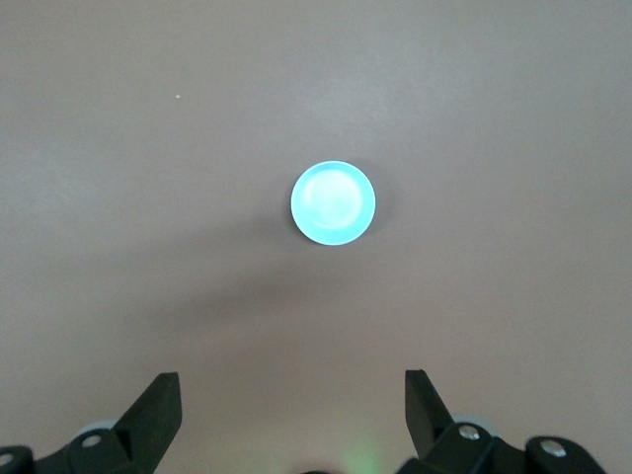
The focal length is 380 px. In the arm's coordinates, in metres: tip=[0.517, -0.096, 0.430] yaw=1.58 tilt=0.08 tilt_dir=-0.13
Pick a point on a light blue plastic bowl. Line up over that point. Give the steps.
Light blue plastic bowl: pixel (332, 202)
Spot straight below the gripper: (311, 223)
Offset right in the picture: about 0.032 m
Offset up in the picture: about 0.030 m
Picture right, in the arm's axes = (cos(yaw), sin(yaw)) = (cos(1.58), sin(1.58)) = (-0.009, 1.000)
Picture up, in the arm's axes = (-sin(yaw), cos(yaw)) = (-1.000, -0.009)
Move = offset right * picture right + offset up * picture up = 0.032 * (-0.009, 1.000) + 0.030 * (-1.000, -0.009) = (-0.030, 0.032) m
Target = tip + move = (0.517, -0.096) + (-0.030, 0.032) = (0.487, -0.064) m
Length of the move = sqrt((-0.030)^2 + 0.032^2) = 0.044 m
Lined up to begin with (within 0.02 m)? 0.044 >= 0.02, so no
